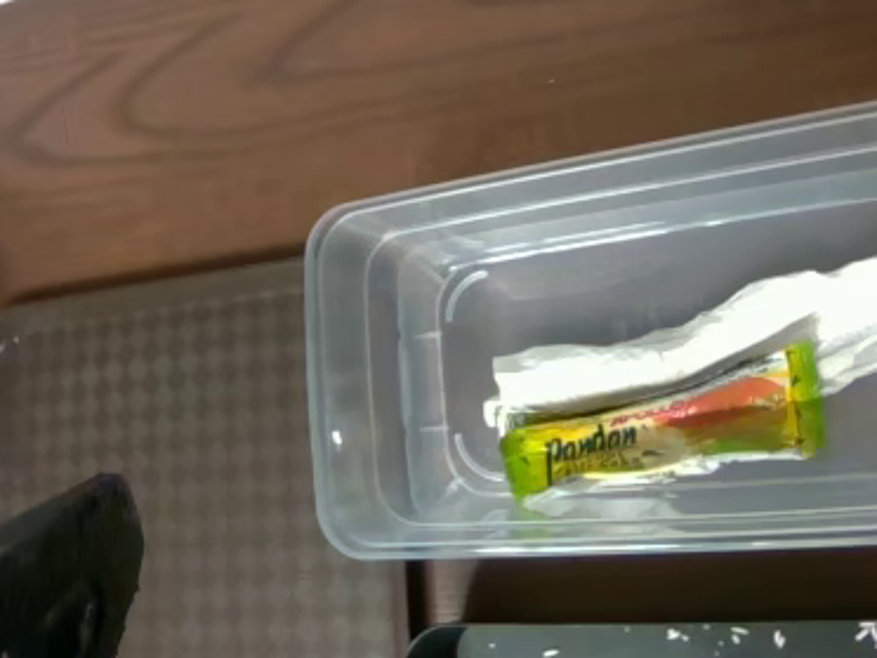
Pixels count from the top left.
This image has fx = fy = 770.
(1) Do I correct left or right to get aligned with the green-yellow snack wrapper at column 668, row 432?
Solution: Right
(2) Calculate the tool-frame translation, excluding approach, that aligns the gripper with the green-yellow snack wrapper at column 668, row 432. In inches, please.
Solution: 2.6in right, 4.8in down
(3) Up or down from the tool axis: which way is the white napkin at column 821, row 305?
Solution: Down
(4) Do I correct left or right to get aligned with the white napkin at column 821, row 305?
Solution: Right
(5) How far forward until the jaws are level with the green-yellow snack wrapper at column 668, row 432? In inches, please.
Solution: 7.4in
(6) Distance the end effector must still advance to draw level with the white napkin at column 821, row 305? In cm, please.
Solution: 20.5cm
